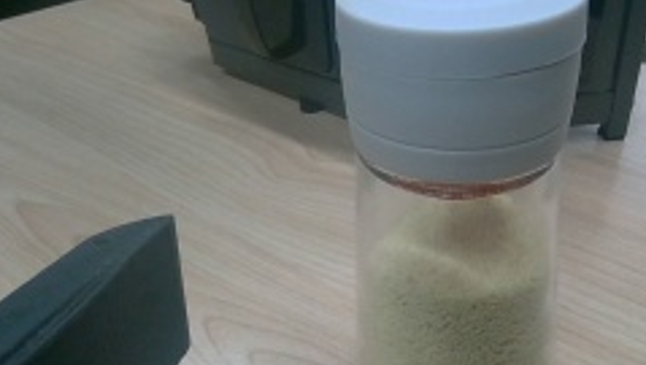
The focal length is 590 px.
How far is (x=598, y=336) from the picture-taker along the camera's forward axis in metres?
0.24

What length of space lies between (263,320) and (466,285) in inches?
5.26

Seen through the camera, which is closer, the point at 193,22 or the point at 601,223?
the point at 601,223

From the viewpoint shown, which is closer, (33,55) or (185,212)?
(185,212)

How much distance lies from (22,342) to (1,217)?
0.35 m

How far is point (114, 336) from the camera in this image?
3.12 inches

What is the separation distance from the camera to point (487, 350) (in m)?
0.18

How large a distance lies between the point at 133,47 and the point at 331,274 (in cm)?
43.0

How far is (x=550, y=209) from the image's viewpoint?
6.63 inches

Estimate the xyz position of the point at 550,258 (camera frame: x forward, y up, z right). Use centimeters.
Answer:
(17.8, -2.4, 7.2)

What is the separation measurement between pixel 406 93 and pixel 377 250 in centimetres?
5.9

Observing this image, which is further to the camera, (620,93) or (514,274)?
(620,93)

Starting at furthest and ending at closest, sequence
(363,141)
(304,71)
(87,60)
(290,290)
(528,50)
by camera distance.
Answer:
(87,60) > (304,71) > (290,290) > (363,141) > (528,50)

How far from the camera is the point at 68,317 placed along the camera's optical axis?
71 millimetres

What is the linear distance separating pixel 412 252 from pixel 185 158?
280 millimetres

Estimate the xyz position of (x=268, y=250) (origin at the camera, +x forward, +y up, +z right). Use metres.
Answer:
(0.324, -0.037, -0.028)

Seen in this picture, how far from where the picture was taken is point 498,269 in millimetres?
167

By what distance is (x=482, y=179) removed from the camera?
0.15m

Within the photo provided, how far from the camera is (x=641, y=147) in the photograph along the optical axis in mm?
368

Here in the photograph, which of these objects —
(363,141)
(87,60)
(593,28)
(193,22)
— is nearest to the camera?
(363,141)

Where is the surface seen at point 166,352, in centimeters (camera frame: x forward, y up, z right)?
(9.3, -2.6, -2.3)

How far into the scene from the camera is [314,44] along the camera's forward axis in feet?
1.36

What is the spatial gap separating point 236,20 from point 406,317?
358 mm
